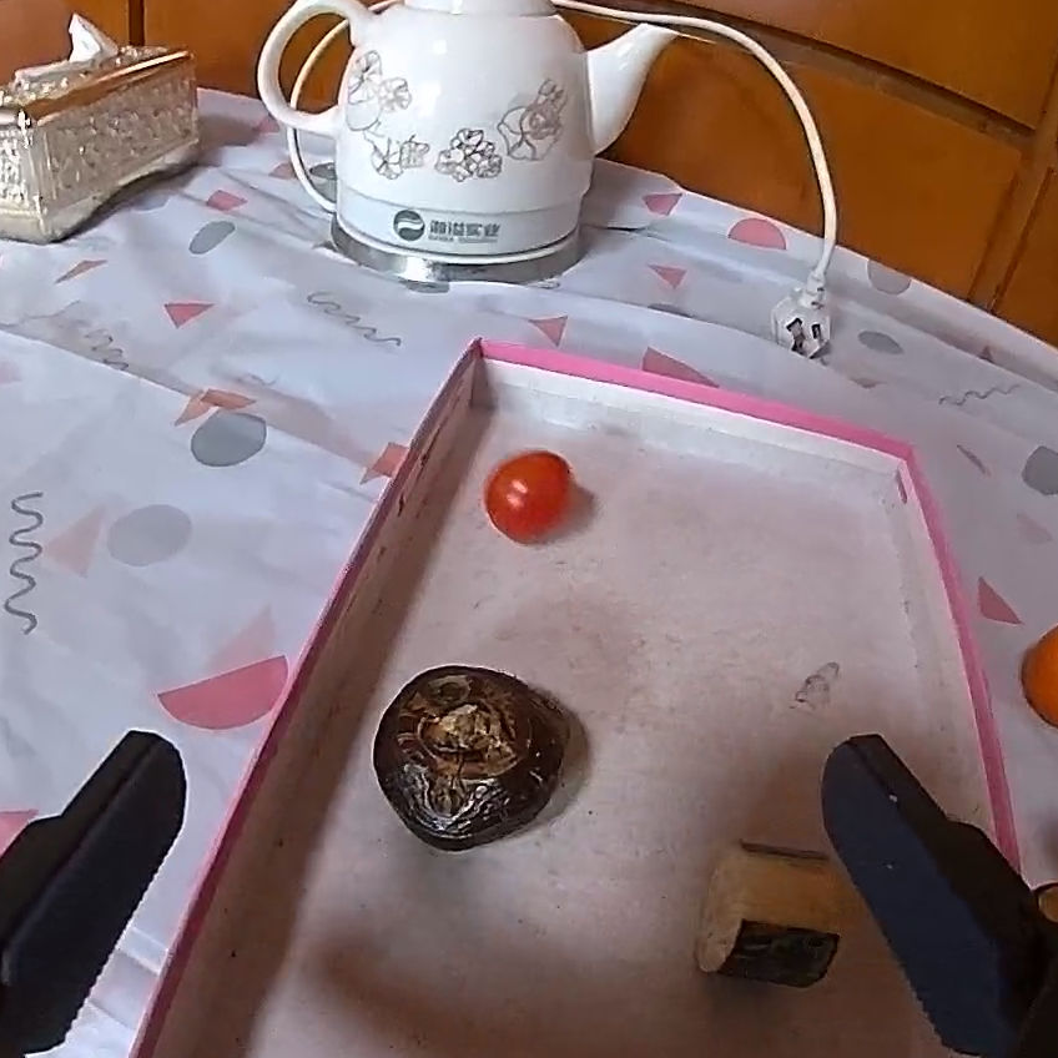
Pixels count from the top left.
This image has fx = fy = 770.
If a gripper can open just wide enough to grasp the tissue box @ (40,150), can it open wide enough to grasp the red tomato @ (532,488)?
A: no B: yes
-> B
Could the robot's hand more easily wrap fully around the red tomato @ (532,488) than around the tissue box @ (40,150)?
A: no B: yes
-> B
Which side of the tissue box @ (40,150) would you tap to send it away from the middle of the picture, right or left?
A: left B: right
-> B
